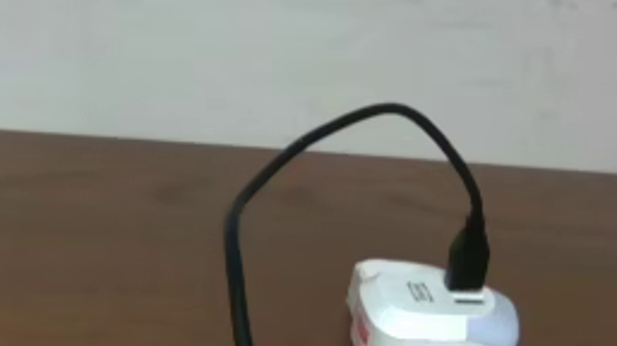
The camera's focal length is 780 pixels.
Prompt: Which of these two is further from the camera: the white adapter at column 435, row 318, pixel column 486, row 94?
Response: pixel column 486, row 94

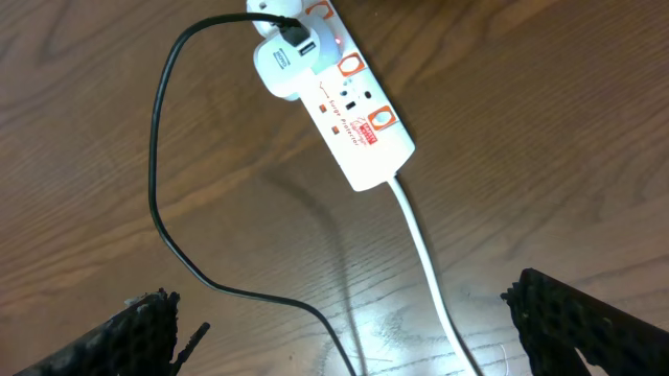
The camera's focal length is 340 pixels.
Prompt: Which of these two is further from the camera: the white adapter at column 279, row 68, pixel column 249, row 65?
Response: pixel column 249, row 65

